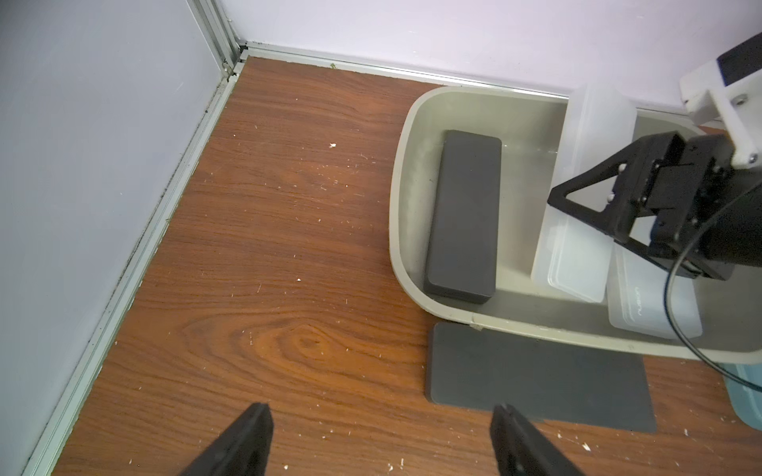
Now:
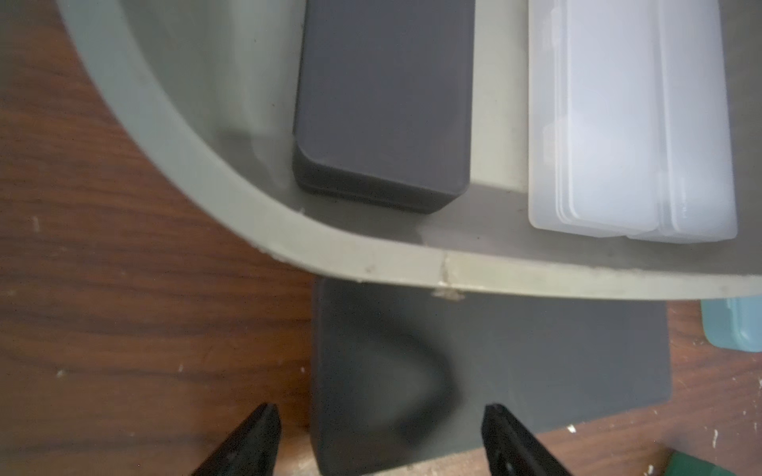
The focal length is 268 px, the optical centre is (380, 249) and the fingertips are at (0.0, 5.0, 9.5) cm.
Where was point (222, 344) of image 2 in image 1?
[394, 350]
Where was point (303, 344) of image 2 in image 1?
[423, 356]
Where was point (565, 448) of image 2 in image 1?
[581, 459]
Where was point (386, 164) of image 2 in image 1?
[459, 284]
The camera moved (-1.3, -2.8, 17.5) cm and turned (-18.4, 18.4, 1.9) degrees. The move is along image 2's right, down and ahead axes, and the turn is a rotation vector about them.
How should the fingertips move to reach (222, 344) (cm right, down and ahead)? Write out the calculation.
In image 1: (394, 350)
Lens distortion: small
Without the rotation = (394, 350) rotated by (18.4, -18.4, -1.9) degrees = (309, 262)
Parallax in x = 309 − 222 = 87 px
Pixels from centre = 309 − 380 = -71 px
Depth = (focal length × move right − pixels from centre × move ahead) / parallax = (268 × (-1.3) − (-71) × 17.5) / 87 = (-348.4 − (-1242.5)) / 87 = 894.1 / 87 = 10.3 cm
Right of the camera ≈ -6.1 cm
Down from the camera ≈ 3.4 cm
Offset = (right, down, depth) − fingertips = (-6.1, 3.4, 10.3) − (0.0, 5.0, 9.5) = (-6.1, -1.6, 0.8) cm
Between the fingers? no
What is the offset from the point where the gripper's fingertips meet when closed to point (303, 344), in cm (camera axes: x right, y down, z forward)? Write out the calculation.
In image 1: (423, 356)
Lens distortion: small, but non-square pixels can throw off triangulation
Estimated depth ≈ 11.2 cm
Right of the camera ≈ -3.3 cm
Down from the camera ≈ 3.7 cm
Offset = (right, down, depth) − fingertips = (-3.3, 3.7, 11.2) − (0.0, 5.0, 9.5) = (-3.3, -1.3, 1.7) cm
Between the fingers? no
